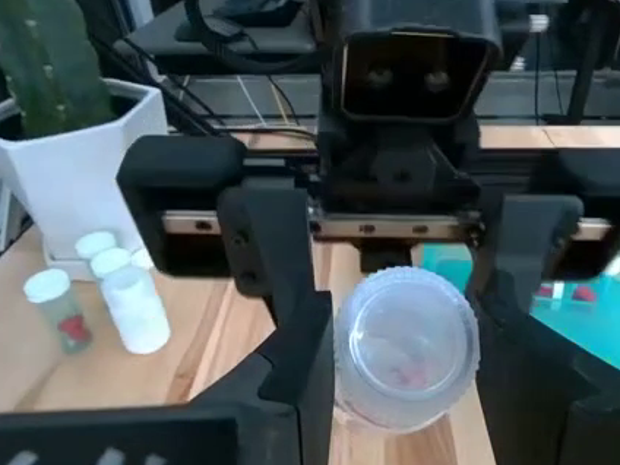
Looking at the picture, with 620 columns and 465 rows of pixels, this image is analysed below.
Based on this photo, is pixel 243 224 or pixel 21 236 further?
pixel 21 236

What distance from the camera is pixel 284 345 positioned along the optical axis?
7.8 cm

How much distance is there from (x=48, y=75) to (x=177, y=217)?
26.2cm

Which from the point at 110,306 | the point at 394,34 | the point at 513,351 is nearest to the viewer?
the point at 513,351

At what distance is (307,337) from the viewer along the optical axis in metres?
0.08

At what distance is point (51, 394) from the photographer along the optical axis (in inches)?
13.09

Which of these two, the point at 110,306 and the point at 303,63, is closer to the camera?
the point at 110,306

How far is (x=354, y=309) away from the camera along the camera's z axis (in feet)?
0.34

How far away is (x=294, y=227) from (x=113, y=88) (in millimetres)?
345

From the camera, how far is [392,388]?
0.10 meters

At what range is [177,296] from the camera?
15.89 inches

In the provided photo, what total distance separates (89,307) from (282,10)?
0.71 meters

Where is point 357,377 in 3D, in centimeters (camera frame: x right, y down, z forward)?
(1.0, 3.1, 10.0)

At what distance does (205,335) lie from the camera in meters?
0.36

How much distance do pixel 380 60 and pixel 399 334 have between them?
77mm

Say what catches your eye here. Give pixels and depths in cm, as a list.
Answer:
- plastic jar (407, 339): 10.1 cm

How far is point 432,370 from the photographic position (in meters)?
0.10

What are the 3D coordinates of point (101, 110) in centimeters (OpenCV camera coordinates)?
(-16.1, -9.5, 38.5)
